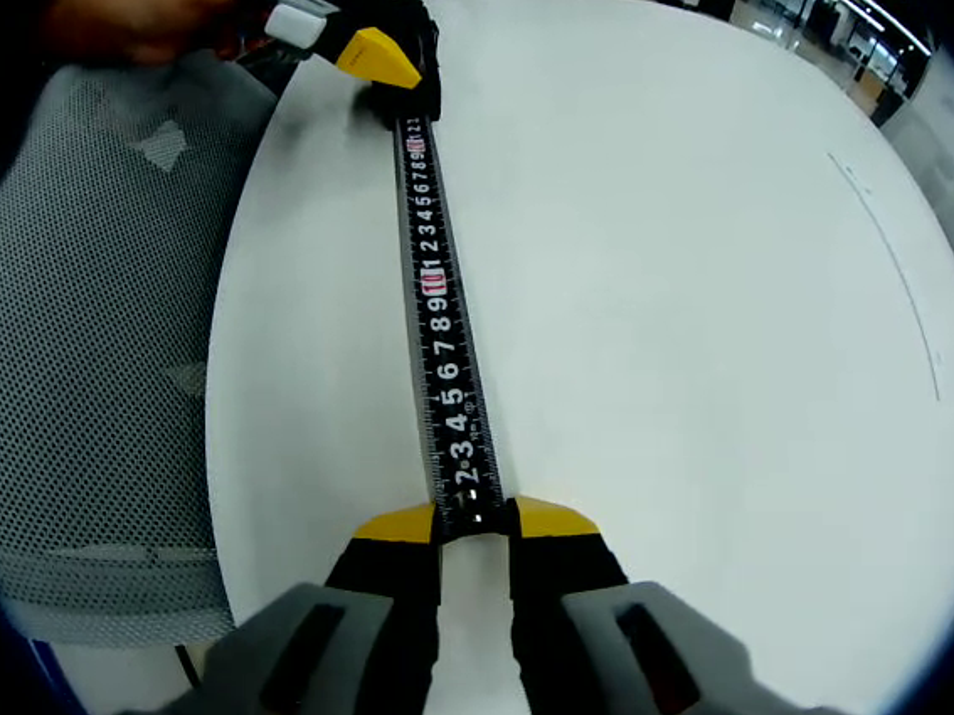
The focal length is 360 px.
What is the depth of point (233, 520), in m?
0.124
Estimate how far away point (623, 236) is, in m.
0.167
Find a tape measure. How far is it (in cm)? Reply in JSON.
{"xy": [456, 433], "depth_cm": 12.5}
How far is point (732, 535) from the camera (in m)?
0.110
